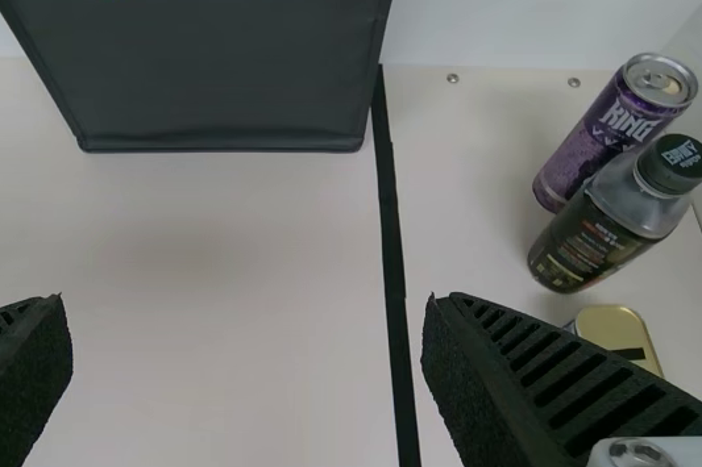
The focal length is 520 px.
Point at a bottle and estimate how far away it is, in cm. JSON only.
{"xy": [630, 207], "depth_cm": 36.4}
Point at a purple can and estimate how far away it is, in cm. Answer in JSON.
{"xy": [653, 88], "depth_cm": 38.2}
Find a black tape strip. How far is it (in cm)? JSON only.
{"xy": [390, 217], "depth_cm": 50.5}
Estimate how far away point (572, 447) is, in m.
0.071
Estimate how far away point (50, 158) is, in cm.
53.0
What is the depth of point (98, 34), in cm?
39.9
